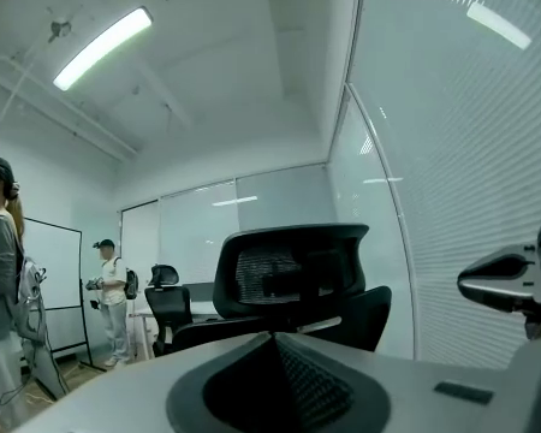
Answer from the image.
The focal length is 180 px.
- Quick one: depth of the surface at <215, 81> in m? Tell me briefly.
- The depth is 2.40 m.
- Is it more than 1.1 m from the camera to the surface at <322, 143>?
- Yes
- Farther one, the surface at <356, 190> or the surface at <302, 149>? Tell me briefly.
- Probably the surface at <302, 149>.
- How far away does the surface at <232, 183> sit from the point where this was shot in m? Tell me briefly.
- Close to 2.57 m.
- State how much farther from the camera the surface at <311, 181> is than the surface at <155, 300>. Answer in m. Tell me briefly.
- Something like 0.98 m.
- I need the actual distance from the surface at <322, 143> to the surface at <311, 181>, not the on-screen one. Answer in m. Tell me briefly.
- They're about 0.57 m apart.
